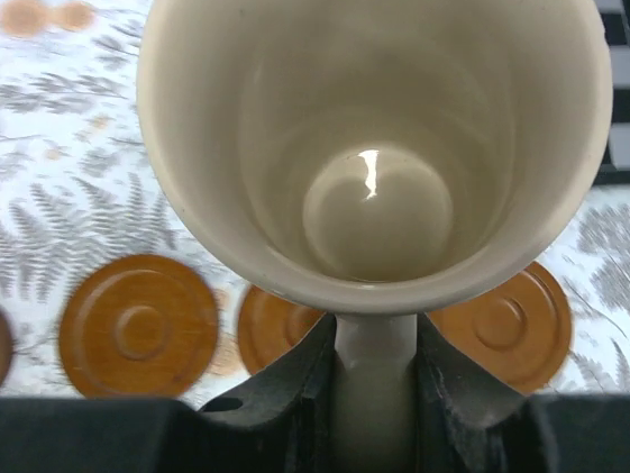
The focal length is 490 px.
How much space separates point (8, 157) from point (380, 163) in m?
0.35

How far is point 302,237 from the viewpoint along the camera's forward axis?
0.16 meters

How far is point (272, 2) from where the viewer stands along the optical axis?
0.390 feet

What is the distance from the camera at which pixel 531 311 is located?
13.43 inches

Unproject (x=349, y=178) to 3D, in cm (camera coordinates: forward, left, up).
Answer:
(16.7, -1.2, 2.0)

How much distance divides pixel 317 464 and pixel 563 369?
31.3 centimetres

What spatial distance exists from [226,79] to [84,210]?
0.31m

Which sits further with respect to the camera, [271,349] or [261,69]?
[271,349]

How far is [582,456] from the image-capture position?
0.03 meters

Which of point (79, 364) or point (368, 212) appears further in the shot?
point (79, 364)

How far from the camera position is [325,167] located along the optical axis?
0.546 ft

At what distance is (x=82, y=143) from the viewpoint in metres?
0.41

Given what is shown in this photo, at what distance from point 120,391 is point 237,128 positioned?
0.28 metres

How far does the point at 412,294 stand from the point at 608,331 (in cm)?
33.6

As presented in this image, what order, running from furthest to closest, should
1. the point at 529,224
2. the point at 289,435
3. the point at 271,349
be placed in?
the point at 271,349 → the point at 529,224 → the point at 289,435

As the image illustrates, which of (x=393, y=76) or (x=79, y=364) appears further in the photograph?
(x=79, y=364)

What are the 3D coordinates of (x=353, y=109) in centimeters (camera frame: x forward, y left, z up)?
(15.4, -1.2, 4.0)

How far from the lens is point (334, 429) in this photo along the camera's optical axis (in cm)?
10.6

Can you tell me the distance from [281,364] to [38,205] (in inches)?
14.28

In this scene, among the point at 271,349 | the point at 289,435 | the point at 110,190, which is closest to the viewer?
the point at 289,435

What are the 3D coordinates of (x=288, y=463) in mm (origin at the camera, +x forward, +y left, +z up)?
(65, 4, -31)

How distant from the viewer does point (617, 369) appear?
1.098ft

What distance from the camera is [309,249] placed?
6.24 inches
